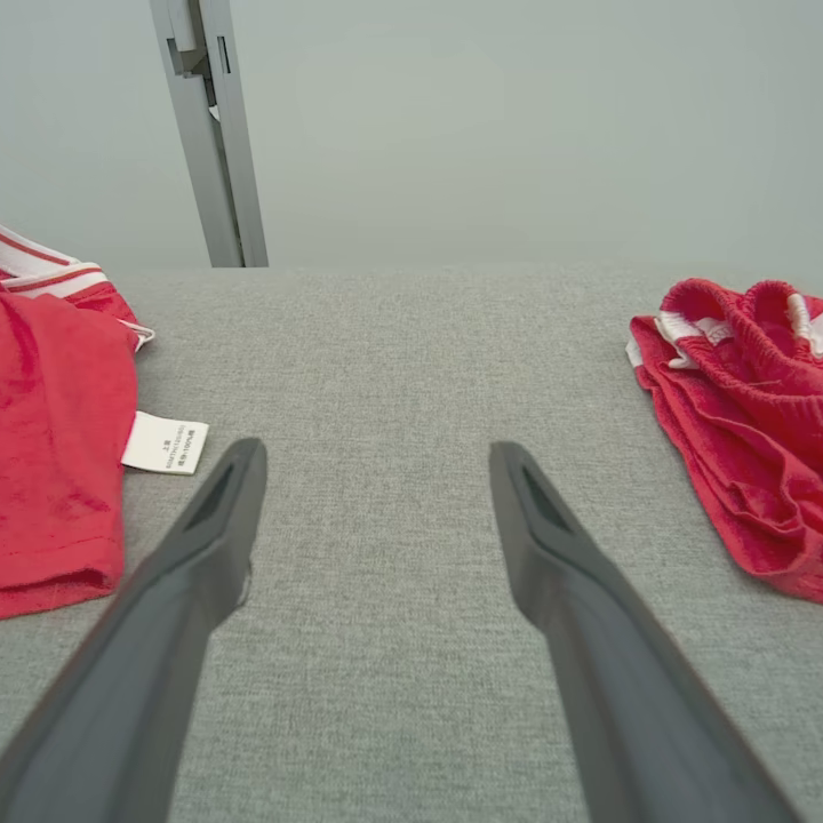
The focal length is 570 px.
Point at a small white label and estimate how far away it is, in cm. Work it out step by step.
Location: (167, 441)
Endpoints: (129, 438), (200, 451)
Size in pixels = sqrt((200 - 129)**2 + (451 - 438)**2) = 72 px
Actual size ~ 3.0 cm
Depth = focal length * actual size / size in pixels = 570 * 3.0 / 72 = 23.8 cm
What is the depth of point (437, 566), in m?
0.199
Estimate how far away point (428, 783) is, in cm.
15.0
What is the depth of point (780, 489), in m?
0.202
